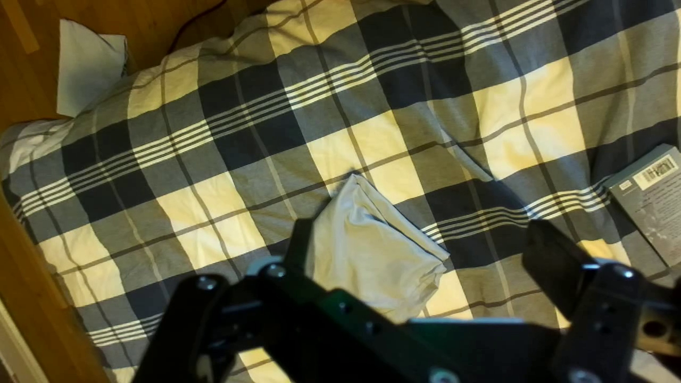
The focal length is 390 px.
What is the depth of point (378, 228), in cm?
68.1
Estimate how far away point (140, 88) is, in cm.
75.0
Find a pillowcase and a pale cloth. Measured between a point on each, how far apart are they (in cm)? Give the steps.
Pillowcase: pixel (378, 256), depth ~ 69.7 cm
Pale cloth: pixel (90, 68), depth ~ 129.8 cm
Difference across the image ~ 104.4 cm
Depth difference = 129.8 - 69.7 = 60.1 cm
Straight-line distance = sqrt(difference across the image**2 + depth difference**2) = sqrt(104.4**2 + 60.1**2) = 120.5 cm
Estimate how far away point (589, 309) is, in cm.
9.1
